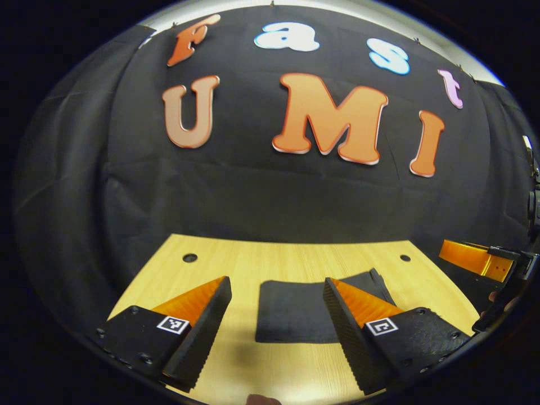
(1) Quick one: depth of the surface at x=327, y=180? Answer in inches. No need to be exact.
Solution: About 21 inches from the camera.
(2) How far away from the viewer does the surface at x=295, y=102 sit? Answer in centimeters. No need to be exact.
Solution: Estimated at 42 centimeters.
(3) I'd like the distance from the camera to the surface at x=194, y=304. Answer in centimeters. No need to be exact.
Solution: Approximately 9 centimeters.
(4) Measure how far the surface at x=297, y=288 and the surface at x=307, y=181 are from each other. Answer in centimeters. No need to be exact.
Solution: That's roughly 34 centimeters.
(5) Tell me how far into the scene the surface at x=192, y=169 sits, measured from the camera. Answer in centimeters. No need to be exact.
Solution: That's 52 centimeters.
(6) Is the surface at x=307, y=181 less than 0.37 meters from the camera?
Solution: no
